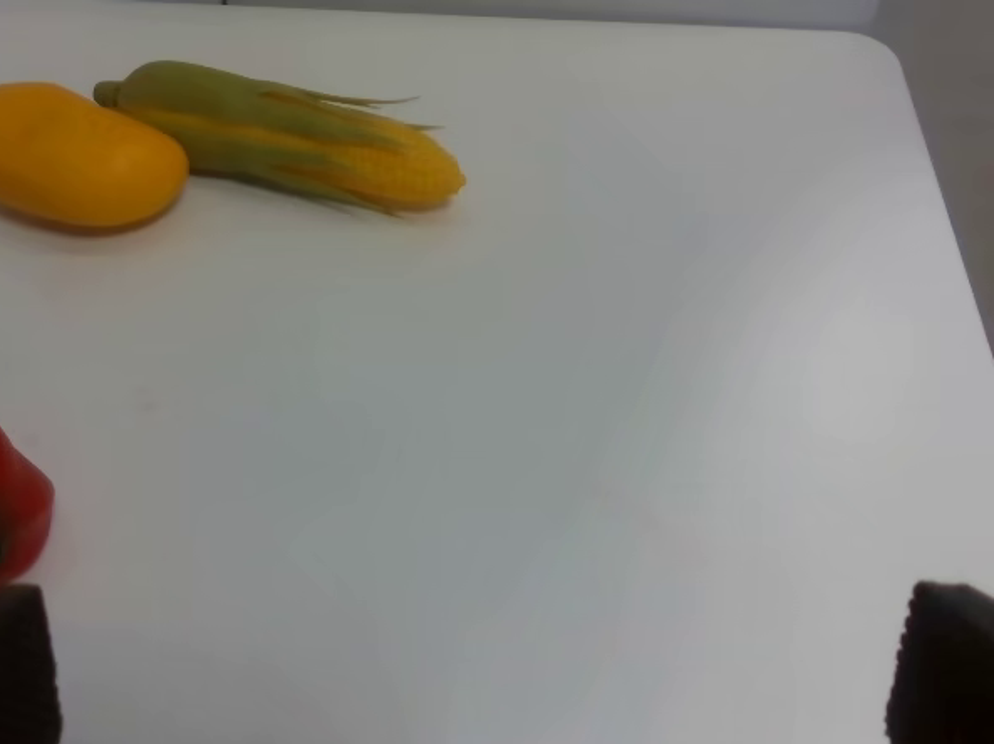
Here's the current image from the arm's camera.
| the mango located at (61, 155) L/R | left |
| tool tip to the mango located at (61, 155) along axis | 37.4 cm |
